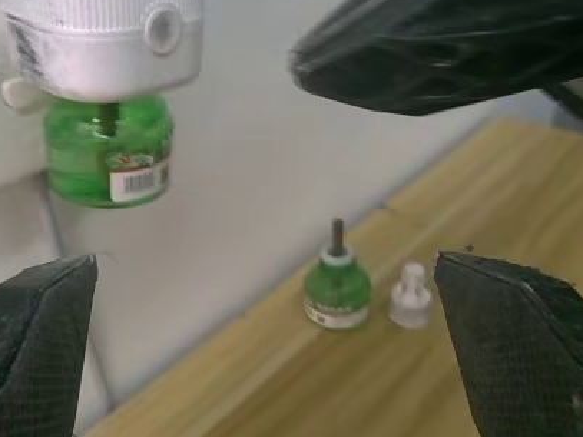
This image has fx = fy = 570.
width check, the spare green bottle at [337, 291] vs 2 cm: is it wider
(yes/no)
yes
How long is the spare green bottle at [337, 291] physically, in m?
About 0.072 m.
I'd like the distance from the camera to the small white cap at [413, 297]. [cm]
About 36.7 cm.
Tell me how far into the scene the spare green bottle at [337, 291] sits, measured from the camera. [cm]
It's 36.9 cm away.
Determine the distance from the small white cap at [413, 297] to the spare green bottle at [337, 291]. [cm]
Around 4.9 cm, point to point.
